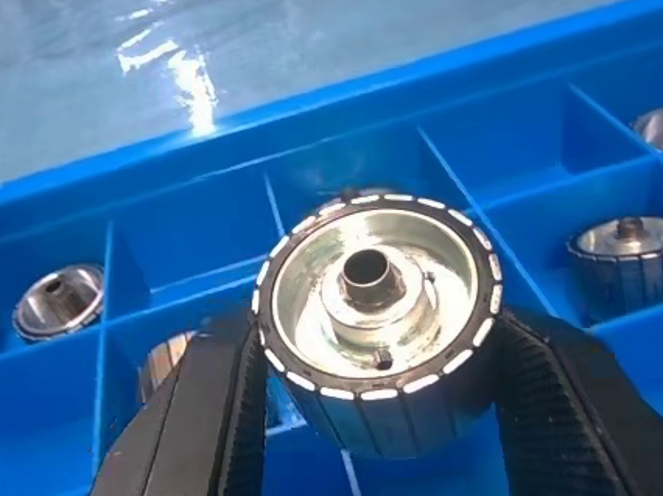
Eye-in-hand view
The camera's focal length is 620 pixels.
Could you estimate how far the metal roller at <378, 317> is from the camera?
roughly 0.086 m
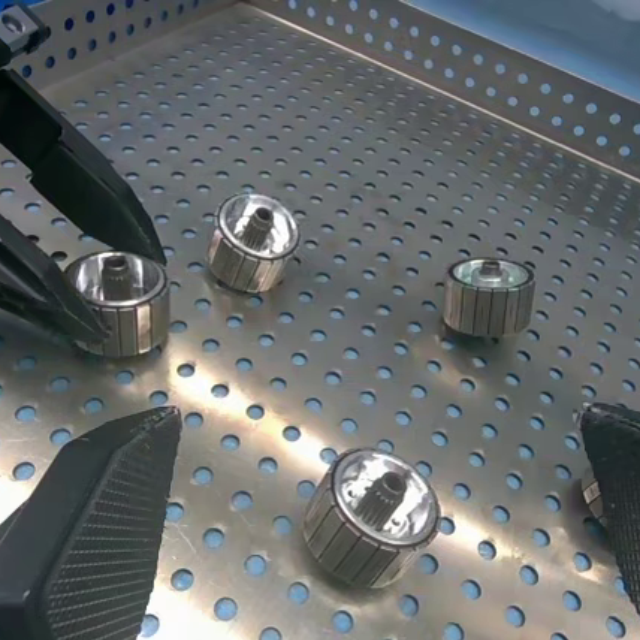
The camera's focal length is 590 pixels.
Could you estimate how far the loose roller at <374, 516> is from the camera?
roughly 0.172 m
